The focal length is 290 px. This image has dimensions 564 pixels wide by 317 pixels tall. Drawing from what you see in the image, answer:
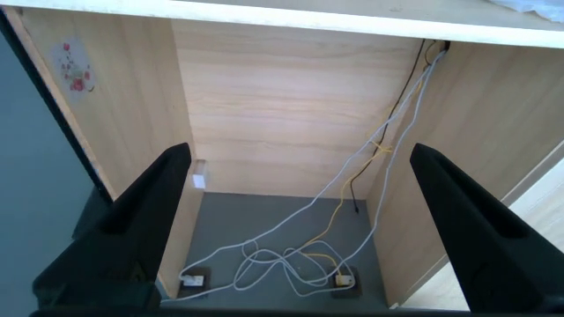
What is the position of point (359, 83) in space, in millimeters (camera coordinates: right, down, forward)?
(233, -256, 906)

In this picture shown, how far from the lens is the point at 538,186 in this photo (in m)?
0.517

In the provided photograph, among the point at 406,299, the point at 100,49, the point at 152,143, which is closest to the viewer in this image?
the point at 100,49

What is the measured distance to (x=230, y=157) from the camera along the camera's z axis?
1.137 meters

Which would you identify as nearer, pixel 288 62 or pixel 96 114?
pixel 96 114

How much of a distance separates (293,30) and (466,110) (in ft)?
1.568

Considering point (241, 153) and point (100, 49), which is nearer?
point (100, 49)

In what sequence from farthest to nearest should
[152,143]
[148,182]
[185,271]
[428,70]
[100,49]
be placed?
[185,271]
[428,70]
[152,143]
[100,49]
[148,182]

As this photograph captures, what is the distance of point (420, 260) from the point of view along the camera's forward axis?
2.830 ft

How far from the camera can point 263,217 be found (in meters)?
1.225

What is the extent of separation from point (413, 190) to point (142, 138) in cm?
77.4

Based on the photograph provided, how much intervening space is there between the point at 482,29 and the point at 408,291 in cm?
83.3

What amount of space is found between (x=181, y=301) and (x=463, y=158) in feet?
3.144

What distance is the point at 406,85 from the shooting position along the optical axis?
90.6cm

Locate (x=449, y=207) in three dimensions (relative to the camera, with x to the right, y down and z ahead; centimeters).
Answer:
(5.9, 1.4, 10.5)

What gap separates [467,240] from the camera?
0.095 metres

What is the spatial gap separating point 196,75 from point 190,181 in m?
0.384

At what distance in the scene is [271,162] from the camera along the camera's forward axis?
3.796ft

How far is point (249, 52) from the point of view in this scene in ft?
2.761

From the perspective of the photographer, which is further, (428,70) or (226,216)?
(226,216)

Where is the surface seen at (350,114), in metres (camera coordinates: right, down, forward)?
(0.225, -0.174, 0.993)

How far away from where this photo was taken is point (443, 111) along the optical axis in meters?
0.787

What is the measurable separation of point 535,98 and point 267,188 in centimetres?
92.7
